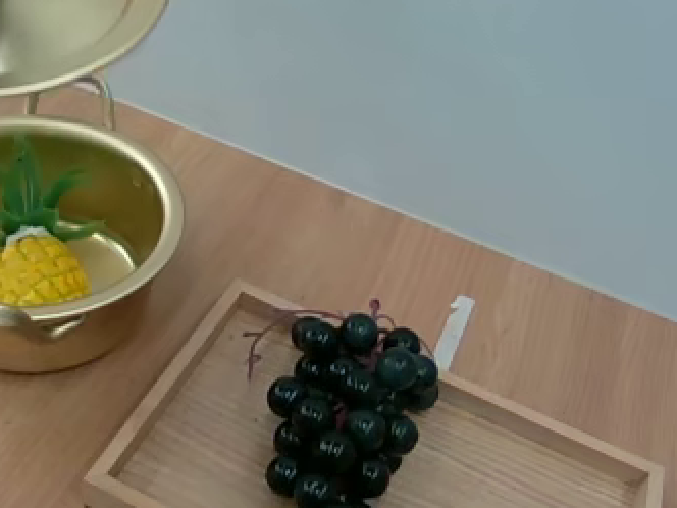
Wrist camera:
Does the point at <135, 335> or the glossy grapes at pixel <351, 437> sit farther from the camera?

It's the point at <135, 335>.

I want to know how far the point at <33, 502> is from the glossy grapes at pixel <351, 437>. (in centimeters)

Approximately 15.8 centimeters.

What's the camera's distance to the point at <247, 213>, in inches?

That's 21.8 inches.

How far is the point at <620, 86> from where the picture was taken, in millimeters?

479 millimeters, roughly.

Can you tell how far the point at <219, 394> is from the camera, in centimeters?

42.3 centimeters from the camera.

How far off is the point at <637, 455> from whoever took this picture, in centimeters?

It's roughly 43.1 centimeters from the lens.

